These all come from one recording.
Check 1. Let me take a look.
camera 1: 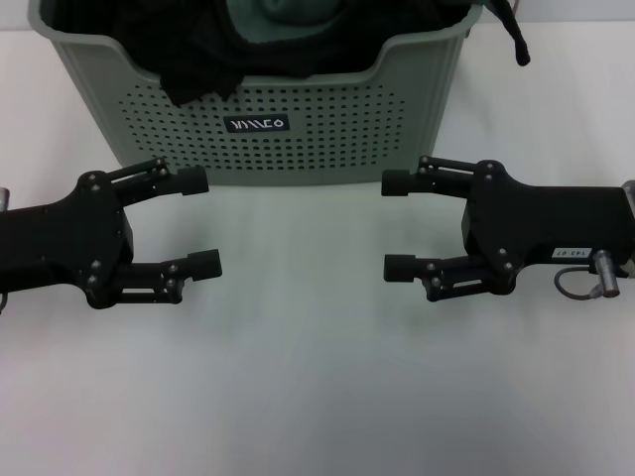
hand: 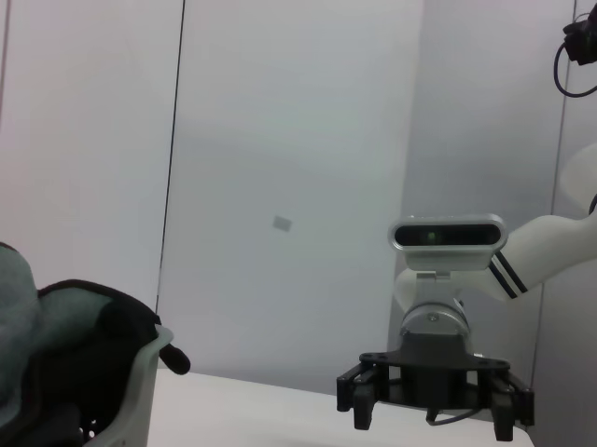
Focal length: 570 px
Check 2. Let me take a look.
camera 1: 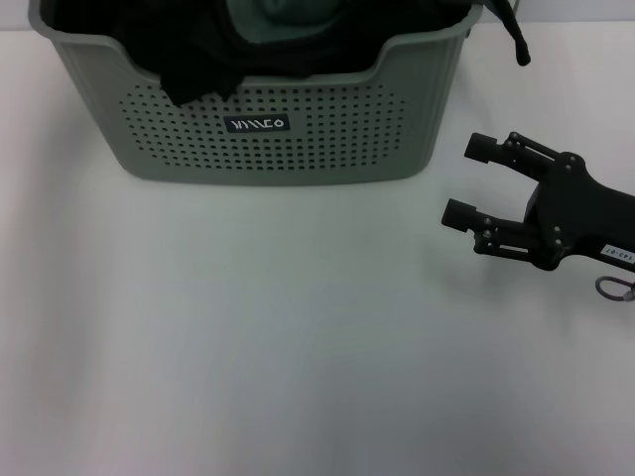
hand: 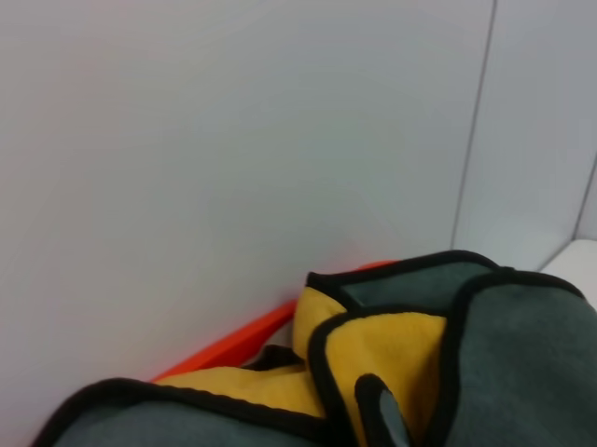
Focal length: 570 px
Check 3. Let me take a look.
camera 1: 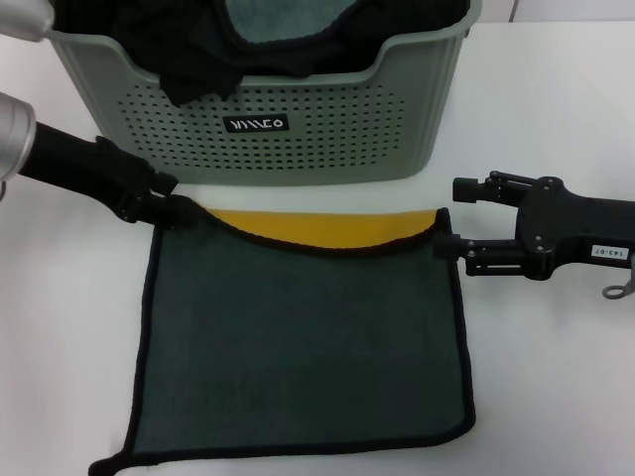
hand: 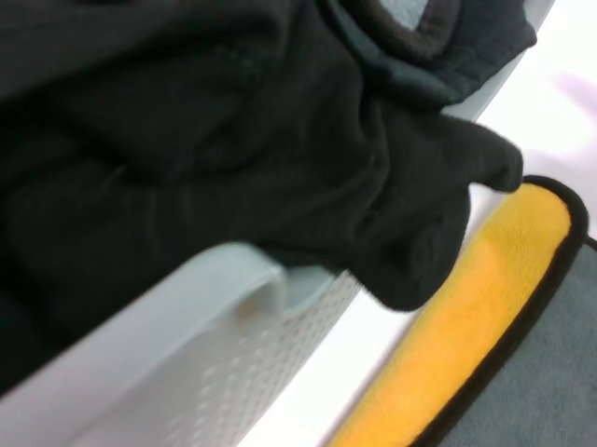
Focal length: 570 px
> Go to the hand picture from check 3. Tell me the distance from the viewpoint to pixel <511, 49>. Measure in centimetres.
17
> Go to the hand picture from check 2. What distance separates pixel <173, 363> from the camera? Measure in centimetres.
27
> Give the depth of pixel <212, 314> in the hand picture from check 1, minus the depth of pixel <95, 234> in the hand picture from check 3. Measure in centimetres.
83
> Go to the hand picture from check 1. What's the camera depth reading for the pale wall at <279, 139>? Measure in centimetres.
91
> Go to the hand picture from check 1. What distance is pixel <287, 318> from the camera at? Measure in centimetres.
92
